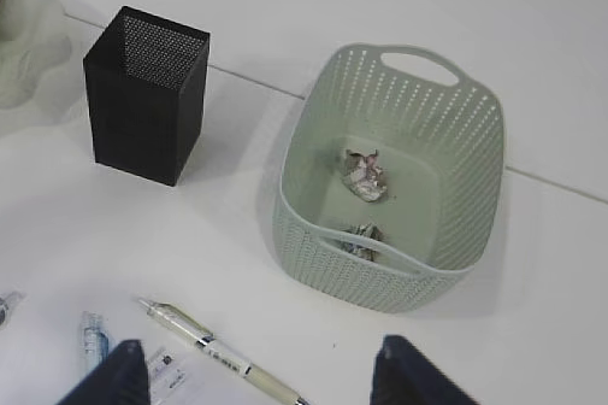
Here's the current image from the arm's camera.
Measured sideways from the fingers, the position of the black pen holder located at 146,65 is 8.6 centimetres left.
In the gripper's forward direction, the gap from the tips to the black pen holder located at 146,65 measures 41.0 centimetres.
